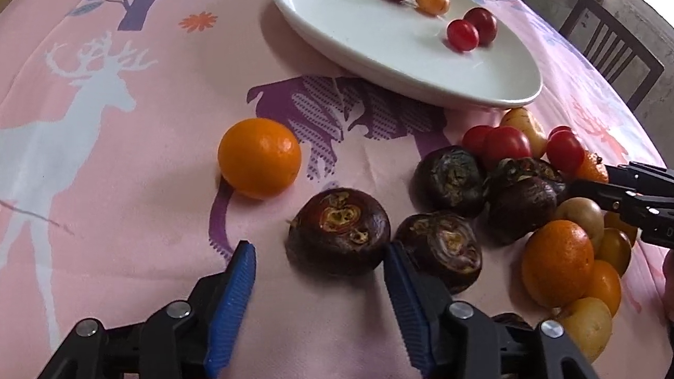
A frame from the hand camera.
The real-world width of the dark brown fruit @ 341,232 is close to 4 cm.
